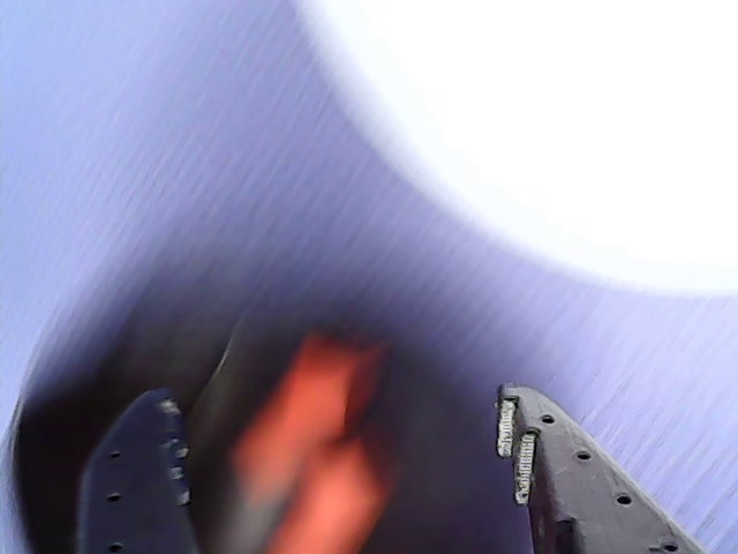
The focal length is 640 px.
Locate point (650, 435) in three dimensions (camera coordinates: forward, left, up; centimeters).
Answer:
(19.2, -7.8, -5.4)

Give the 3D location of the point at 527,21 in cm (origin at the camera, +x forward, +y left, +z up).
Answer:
(18.1, -3.5, 7.8)

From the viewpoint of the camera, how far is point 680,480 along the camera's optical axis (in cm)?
19.1

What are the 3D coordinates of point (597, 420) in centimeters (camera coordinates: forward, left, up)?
(19.6, -6.0, -4.8)

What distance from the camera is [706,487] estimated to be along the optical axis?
0.19 metres

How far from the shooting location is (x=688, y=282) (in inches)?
7.05

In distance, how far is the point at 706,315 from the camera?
18.0 centimetres

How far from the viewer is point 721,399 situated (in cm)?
18.3

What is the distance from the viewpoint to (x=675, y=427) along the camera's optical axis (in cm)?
18.9

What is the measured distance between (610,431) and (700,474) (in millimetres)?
39

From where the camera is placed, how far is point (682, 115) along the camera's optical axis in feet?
0.56

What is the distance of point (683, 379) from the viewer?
18.5 centimetres

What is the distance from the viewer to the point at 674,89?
6.69 inches

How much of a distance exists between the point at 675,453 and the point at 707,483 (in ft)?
0.06
